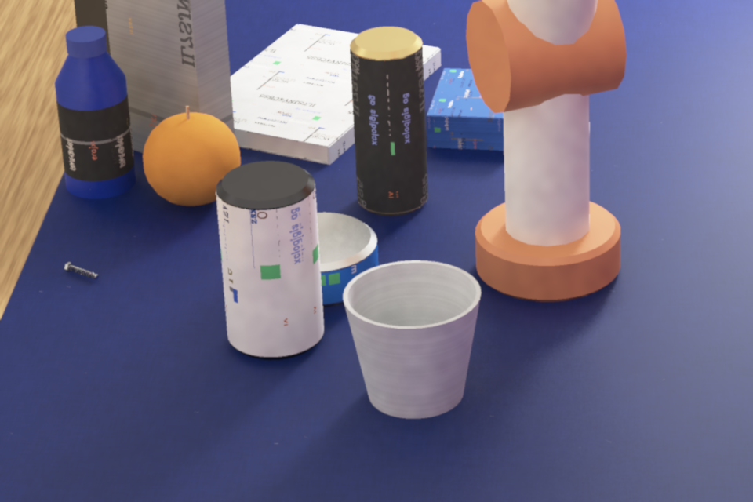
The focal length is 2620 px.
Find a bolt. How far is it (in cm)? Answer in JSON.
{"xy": [79, 271], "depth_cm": 189.0}
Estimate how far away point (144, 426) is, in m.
1.710
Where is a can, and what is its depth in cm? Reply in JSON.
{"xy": [389, 121], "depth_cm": 191.0}
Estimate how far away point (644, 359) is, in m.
1.756
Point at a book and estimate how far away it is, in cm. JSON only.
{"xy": [301, 95], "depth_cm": 210.7}
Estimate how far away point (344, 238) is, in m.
1.850
